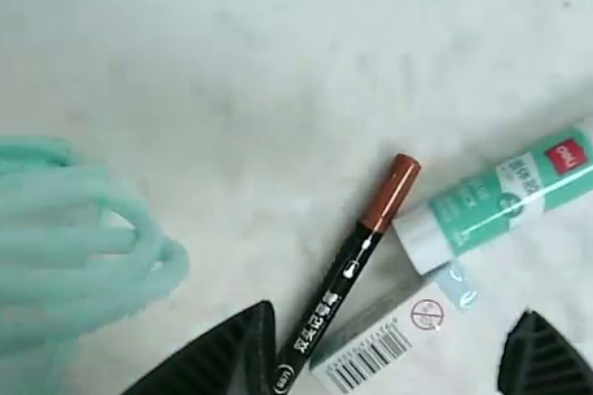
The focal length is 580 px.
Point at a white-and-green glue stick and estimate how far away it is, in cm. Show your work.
Position in the image: (569, 162)
Endpoints: (520, 154), (548, 210)
Apparent span = √((548 - 520)² + (210 - 154)²) = 63 px
Actual span ≈ 2.1 cm
Distance = focal length × actual span / apparent span = 580 × 2.1 / 63 = 19.3 cm
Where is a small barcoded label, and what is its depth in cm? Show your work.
Position in the image: (385, 346)
Endpoints: (333, 382), (401, 333)
Apparent span = √((401 - 333)² + (382 - 333)²) = 84 px
Actual span ≈ 3.2 cm
Distance = focal length × actual span / apparent span = 580 × 3.2 / 84 = 22.1 cm
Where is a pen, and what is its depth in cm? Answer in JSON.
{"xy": [355, 251], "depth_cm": 20.7}
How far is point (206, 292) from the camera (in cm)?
22.1
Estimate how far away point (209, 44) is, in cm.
20.5
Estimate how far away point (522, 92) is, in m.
0.197
